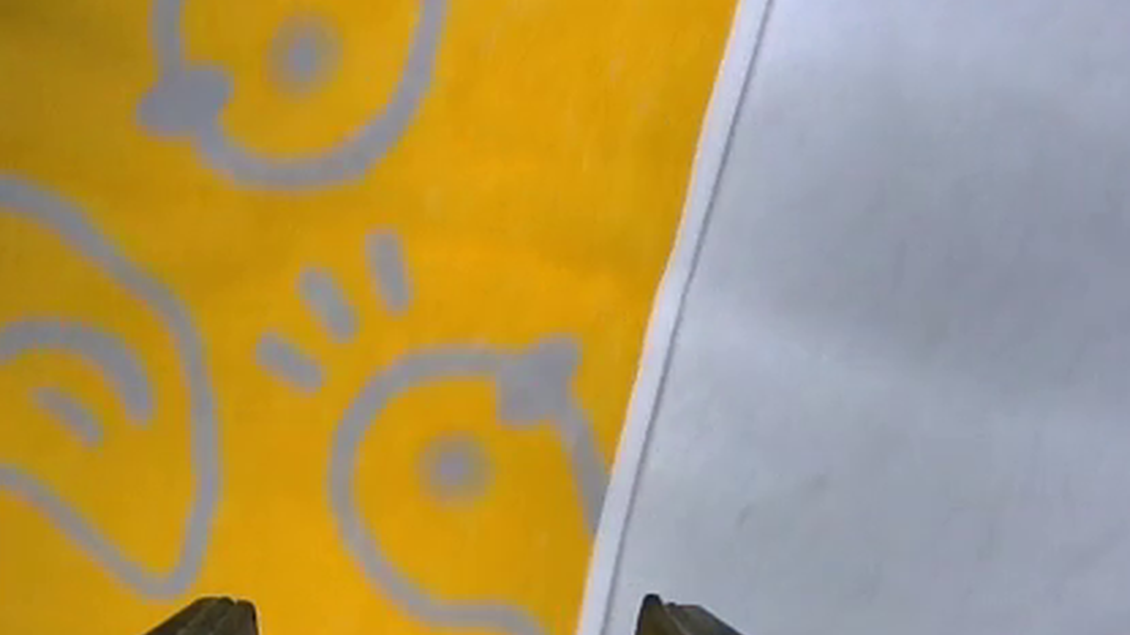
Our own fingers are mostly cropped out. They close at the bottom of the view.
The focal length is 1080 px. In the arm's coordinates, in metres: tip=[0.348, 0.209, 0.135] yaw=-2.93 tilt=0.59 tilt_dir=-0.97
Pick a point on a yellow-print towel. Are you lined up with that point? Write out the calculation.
Yellow-print towel: at (268, 140)
Where the gripper would land: (560, 382)
Error right in the image ≈ -0.075 m
Error up in the image ≈ 0.058 m
Image right, in the arm's axes = (cos(yaw), sin(yaw)) = (cos(-2.93), sin(-2.93)) = (-0.978, -0.210)
Image up, in the arm's axes = (-sin(yaw), cos(yaw)) = (0.210, -0.978)
Move = error right · image right + error up · image up = -0.075 · (-0.978, -0.210) + 0.058 · (0.210, -0.978) = (0.086, -0.041) m
Goal = tip + move = (0.348, 0.209) + (0.086, -0.041) = (0.434, 0.168) m
Length of the move = √(0.086² + (-0.041)²) = 0.095 m
Lined up (within 0.02 m)? 0.095 ≥ 0.02, so no
